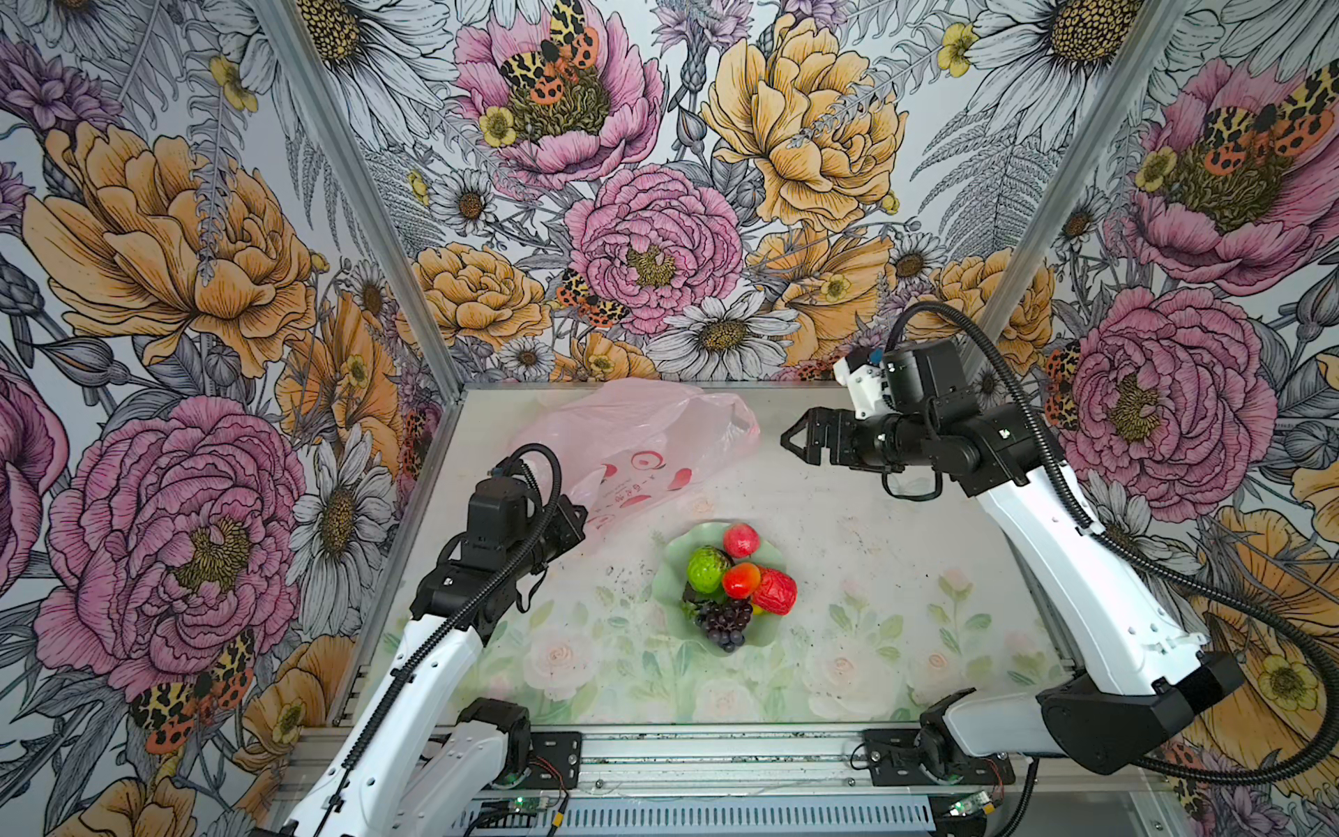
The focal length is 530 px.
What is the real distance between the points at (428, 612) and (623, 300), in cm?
76.3
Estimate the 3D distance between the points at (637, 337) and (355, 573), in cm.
70.5
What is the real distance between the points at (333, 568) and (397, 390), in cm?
36.5
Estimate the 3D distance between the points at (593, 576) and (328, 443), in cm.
48.0
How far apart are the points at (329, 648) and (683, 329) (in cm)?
86.5
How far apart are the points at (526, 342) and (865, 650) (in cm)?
92.4
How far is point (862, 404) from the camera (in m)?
0.623
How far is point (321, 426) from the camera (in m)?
0.828
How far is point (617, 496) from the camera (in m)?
1.023
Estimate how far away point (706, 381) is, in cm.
129.0
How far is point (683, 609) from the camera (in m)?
0.866
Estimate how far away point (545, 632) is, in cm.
87.6
